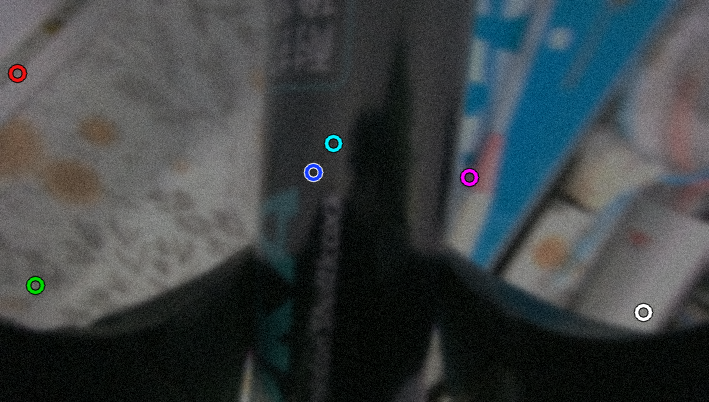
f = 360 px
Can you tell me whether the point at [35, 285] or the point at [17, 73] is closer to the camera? the point at [17, 73]
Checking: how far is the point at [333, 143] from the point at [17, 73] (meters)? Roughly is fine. 0.22 m
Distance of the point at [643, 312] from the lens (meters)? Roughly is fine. 0.35 m
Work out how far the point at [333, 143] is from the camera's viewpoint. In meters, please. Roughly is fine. 0.09 m
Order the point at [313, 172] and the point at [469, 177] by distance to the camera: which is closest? the point at [313, 172]
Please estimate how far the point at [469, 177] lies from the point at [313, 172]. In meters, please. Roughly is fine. 0.21 m
